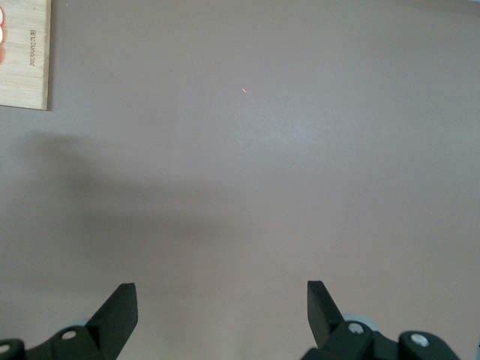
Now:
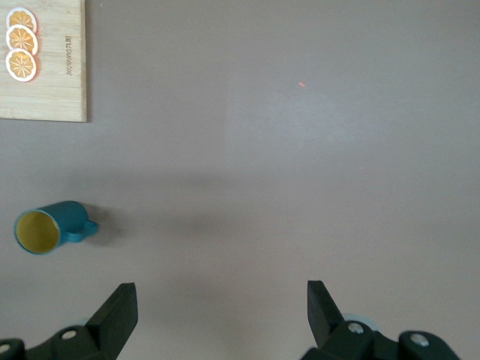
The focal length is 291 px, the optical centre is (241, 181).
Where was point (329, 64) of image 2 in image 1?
[268, 74]
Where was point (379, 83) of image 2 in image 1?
[311, 94]
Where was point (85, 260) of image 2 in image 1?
[37, 239]
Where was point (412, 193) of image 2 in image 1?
[336, 191]
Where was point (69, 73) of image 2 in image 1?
[32, 63]
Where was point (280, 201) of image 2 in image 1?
[221, 192]
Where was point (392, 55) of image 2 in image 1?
[322, 71]
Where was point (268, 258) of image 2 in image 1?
[209, 243]
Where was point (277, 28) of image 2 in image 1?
[225, 40]
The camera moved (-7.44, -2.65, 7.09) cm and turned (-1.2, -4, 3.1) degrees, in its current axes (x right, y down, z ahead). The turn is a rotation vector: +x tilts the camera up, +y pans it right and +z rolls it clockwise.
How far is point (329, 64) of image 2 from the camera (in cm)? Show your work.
Same point in image 1: (268, 74)
Lens distortion: small
With the camera's turn undone = (268, 74) rotated by (1.2, 4, -3.1) degrees = (283, 64)
Parallax in x = 283 - 329 = -46 px
Pixels from centre = 283 - 241 = 42 px
Depth = (focal length · move right - pixels from centre · move ahead) / parallax = (291 · (-7.44) - 42 · 7.09) / (-46) = (-2165.04 - 297.78) / (-46) = -2462.82 / (-46) = 53.5 cm
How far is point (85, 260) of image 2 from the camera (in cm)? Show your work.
Same point in image 1: (37, 239)
Lens distortion: small
With the camera's turn undone = (37, 239) rotated by (1.2, 4, -3.1) degrees = (70, 240)
Parallax in y = 240 - 260 = -20 px
Pixels from centre = 240 - 181 = 59 px
Depth = (focal length · move down - pixels from centre · move ahead) / parallax = (291 · (-2.65) - 59 · 7.09) / (-20) = (-771.15 - 418.31) / (-20) = -1189.46 / (-20) = 59.5 cm
